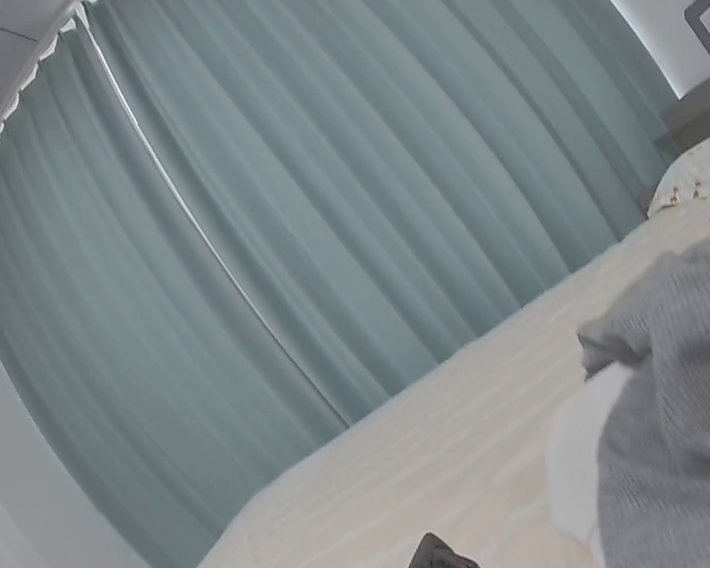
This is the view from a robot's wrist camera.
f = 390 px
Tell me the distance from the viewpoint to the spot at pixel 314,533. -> About 497 millimetres.
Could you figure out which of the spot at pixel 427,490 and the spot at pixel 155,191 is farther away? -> The spot at pixel 155,191 is further away.
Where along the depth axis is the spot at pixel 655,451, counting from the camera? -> Somewhere near 118 millimetres.
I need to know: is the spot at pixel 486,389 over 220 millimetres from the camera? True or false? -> True
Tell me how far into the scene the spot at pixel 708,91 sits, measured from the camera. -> 877 millimetres, roughly.
